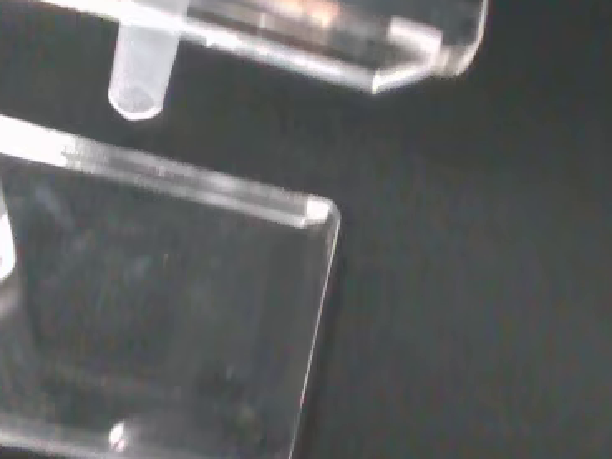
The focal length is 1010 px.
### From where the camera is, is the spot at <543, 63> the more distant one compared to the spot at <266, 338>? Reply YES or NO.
YES

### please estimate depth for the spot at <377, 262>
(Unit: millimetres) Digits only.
334

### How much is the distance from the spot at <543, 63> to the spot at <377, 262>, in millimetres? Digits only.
113

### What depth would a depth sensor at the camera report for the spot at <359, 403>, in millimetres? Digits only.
310

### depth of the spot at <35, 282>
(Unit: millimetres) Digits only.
312

